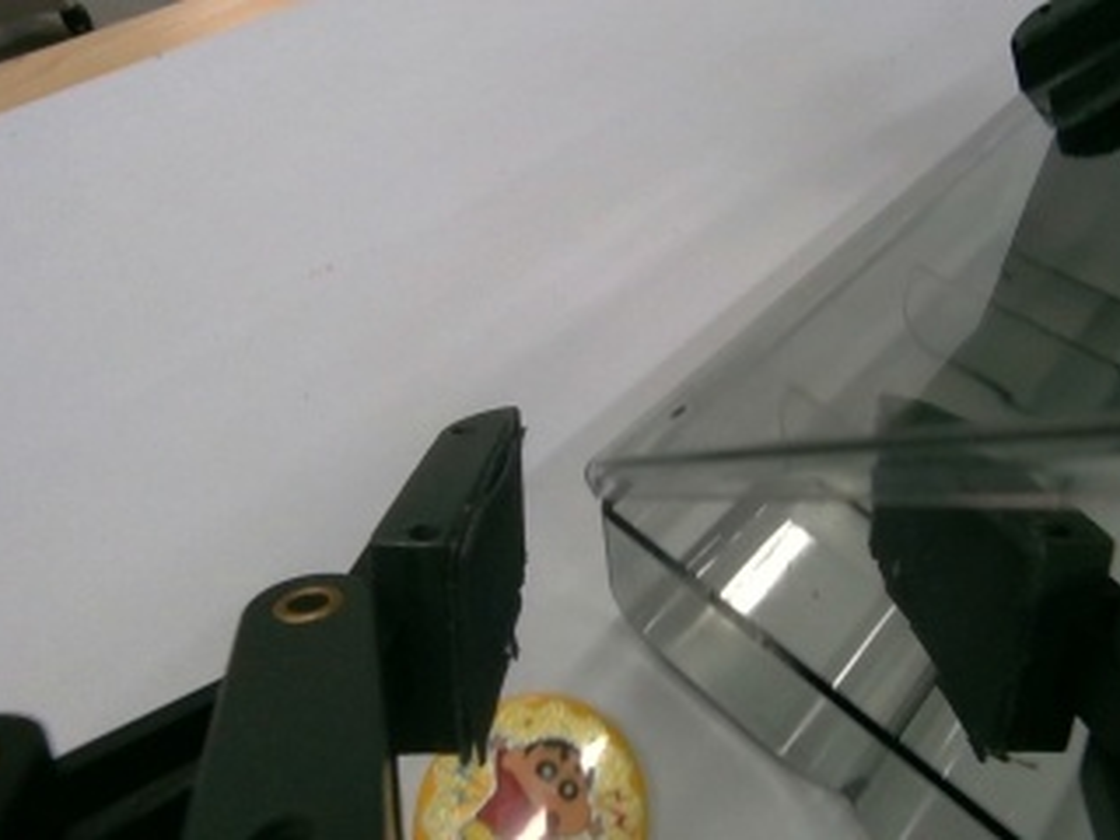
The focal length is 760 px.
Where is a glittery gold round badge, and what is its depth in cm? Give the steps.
Pixel: (554, 789)
Opposite edges: (432, 766), (635, 766)
Span in the image = 635 − 432 = 203 px
Actual span ≈ 3.9 cm
Distance = focal length × actual span / span in the image = 760 × 3.9 / 203 = 14.6 cm
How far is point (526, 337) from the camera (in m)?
0.225
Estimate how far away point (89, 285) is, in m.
0.240
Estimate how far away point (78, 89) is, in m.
0.312
